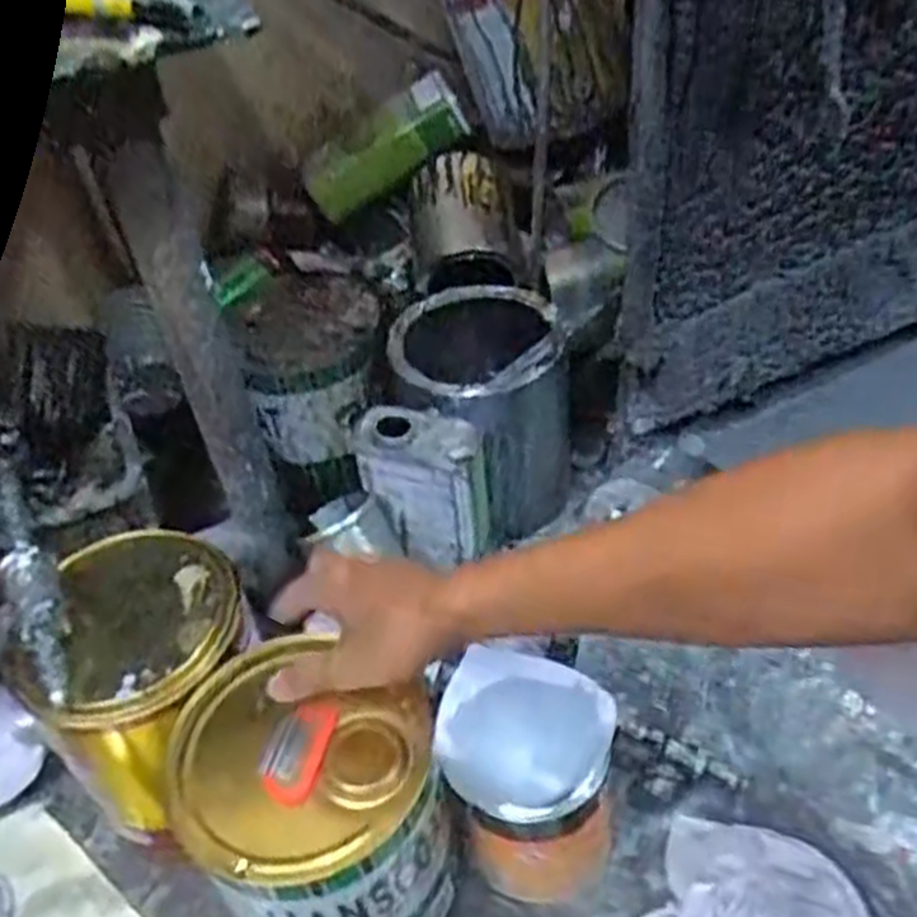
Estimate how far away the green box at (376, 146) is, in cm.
98.7
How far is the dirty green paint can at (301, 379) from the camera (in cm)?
96.2
